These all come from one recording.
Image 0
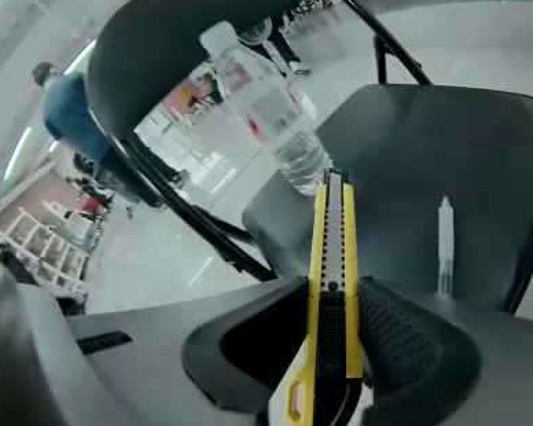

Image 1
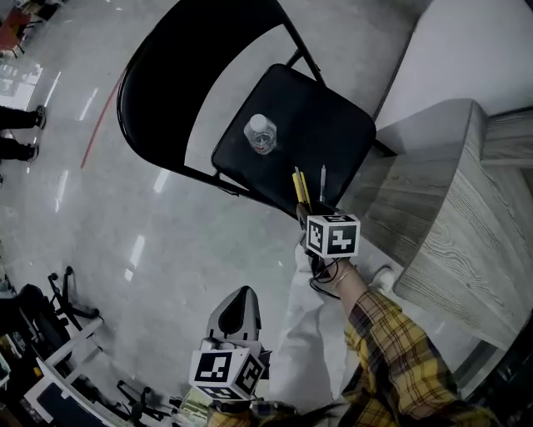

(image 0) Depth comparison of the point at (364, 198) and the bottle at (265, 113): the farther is the point at (364, 198).
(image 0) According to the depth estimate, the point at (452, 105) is 19.1 cm from the camera.
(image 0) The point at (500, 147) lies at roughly 12.6 cm from the camera.
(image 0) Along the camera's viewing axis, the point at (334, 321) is 10.4 cm out.
